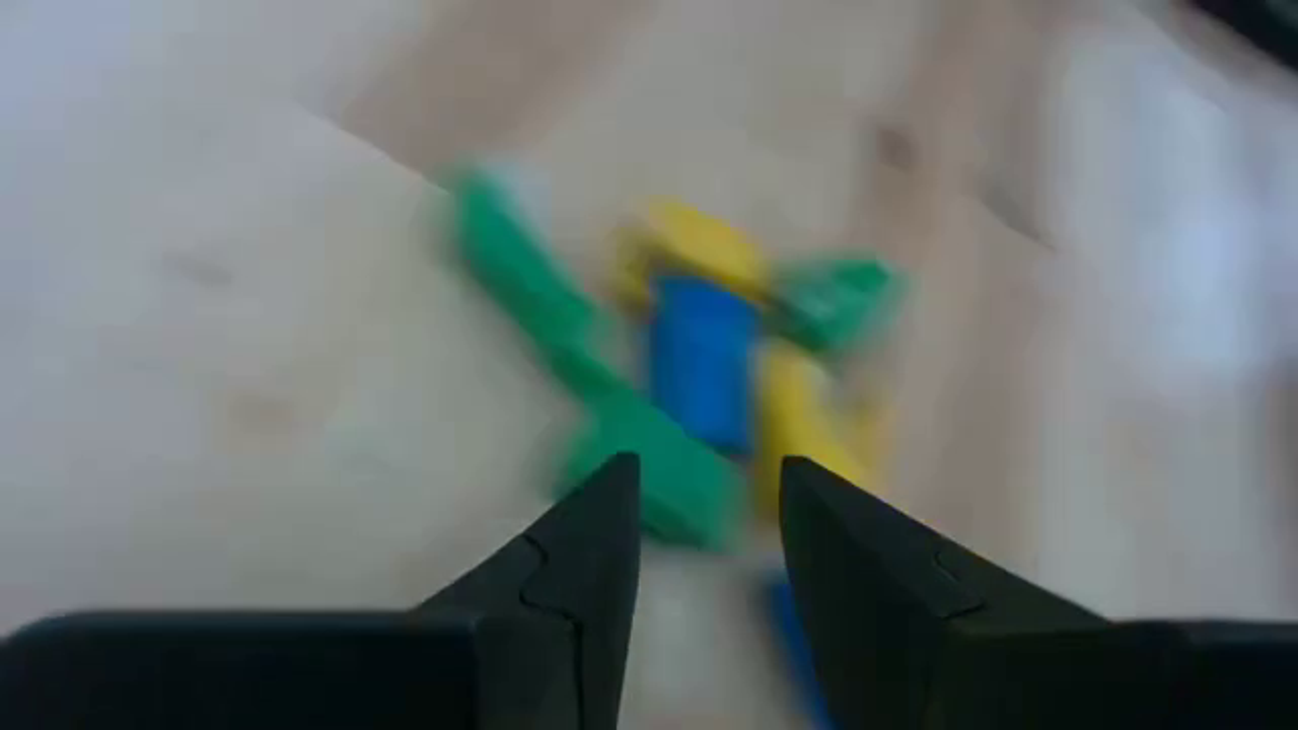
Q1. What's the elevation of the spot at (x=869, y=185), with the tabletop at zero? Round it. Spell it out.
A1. Zero inches.

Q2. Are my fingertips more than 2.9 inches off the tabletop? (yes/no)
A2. No.

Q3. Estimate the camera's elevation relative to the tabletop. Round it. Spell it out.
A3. Five inches.

